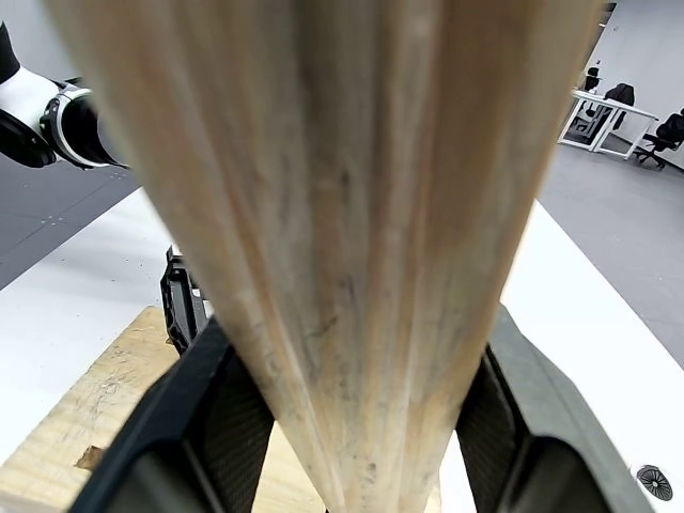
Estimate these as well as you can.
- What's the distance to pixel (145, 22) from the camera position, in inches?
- 1.4 in.
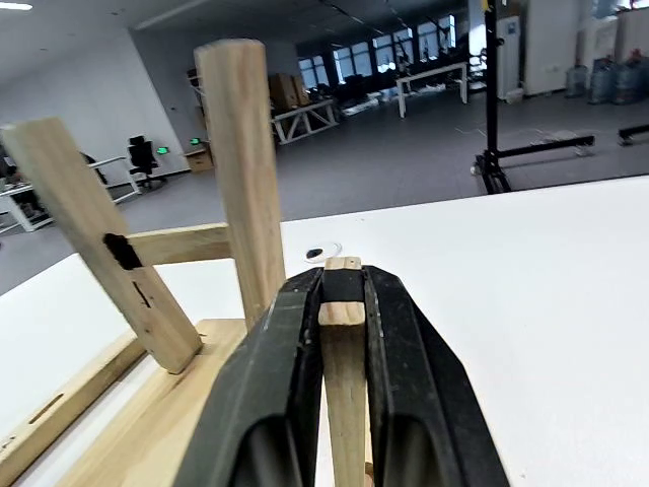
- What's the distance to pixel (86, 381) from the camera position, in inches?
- 11.7 in.
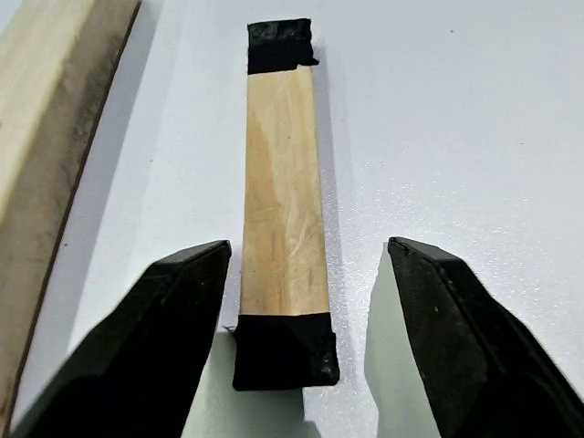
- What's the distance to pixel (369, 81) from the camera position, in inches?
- 5.2 in.
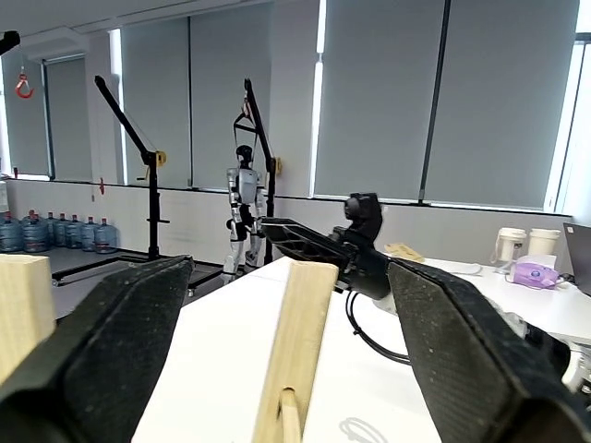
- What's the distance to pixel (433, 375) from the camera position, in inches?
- 2.7 in.
